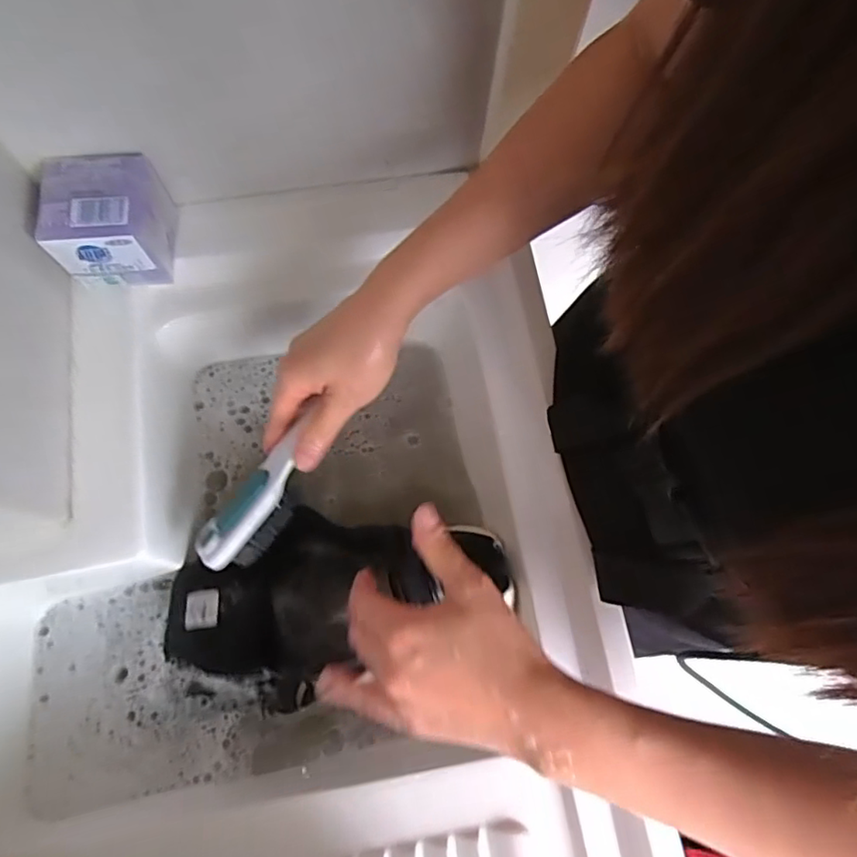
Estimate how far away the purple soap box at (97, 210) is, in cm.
44.8
